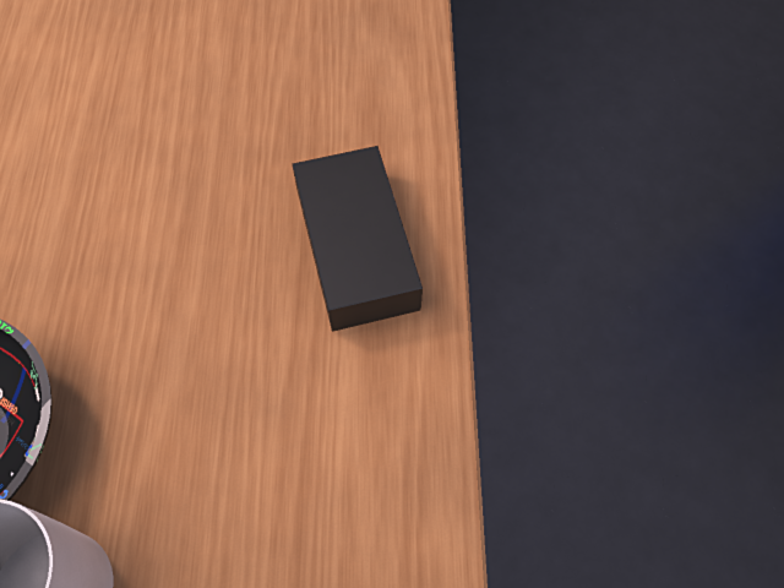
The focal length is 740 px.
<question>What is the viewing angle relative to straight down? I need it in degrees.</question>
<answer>26 deg</answer>
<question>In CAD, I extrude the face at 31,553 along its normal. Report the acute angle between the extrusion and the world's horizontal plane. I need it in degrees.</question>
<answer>90 deg</answer>
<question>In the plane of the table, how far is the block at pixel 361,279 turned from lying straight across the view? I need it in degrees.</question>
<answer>75 deg</answer>
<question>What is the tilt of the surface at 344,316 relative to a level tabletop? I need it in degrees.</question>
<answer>90 deg</answer>
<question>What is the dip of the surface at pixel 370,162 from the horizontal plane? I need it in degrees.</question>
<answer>0 deg</answer>
